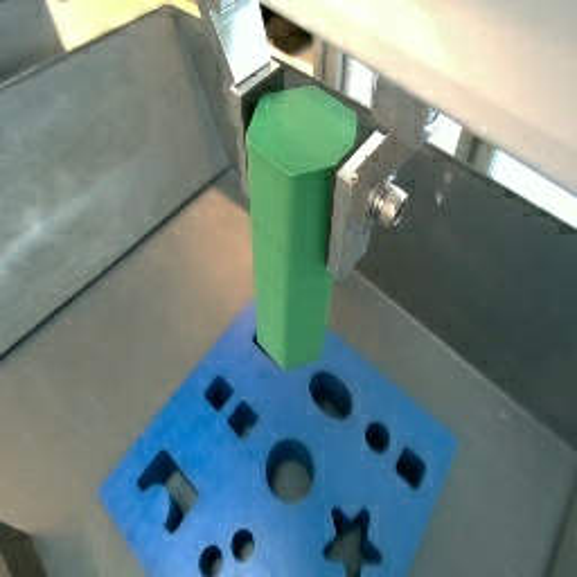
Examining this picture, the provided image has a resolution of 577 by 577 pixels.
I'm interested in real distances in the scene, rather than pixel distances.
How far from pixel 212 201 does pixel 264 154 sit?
1.477 feet

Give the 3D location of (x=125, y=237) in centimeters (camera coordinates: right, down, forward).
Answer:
(-22.4, -5.4, 49.9)

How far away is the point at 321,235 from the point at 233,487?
0.767 ft

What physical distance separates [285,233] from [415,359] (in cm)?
33.6

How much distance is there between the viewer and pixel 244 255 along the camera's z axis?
1.617ft

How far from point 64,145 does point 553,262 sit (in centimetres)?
54.8

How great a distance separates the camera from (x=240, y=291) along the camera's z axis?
18.27 inches

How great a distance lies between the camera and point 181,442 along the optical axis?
32.4 cm

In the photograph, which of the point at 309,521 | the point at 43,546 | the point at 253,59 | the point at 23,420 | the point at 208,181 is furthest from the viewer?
the point at 208,181

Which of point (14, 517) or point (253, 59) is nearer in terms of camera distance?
point (253, 59)

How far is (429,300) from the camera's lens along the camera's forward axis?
407mm

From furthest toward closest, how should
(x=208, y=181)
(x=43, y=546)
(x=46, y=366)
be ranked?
(x=208, y=181) → (x=46, y=366) → (x=43, y=546)

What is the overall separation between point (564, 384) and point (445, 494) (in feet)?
0.456

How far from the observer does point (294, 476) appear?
34.8cm

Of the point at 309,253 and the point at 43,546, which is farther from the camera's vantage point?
the point at 43,546

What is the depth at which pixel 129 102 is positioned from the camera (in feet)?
1.618

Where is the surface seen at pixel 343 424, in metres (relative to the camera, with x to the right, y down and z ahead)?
(0.057, 0.095, 0.327)

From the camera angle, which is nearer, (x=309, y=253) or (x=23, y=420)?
(x=309, y=253)

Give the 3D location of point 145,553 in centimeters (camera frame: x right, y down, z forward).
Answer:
(-11.1, 16.1, 28.2)

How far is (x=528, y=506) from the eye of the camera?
0.335 metres

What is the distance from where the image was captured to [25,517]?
0.342m

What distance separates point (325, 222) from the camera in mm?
125

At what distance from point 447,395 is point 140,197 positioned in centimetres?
44.9
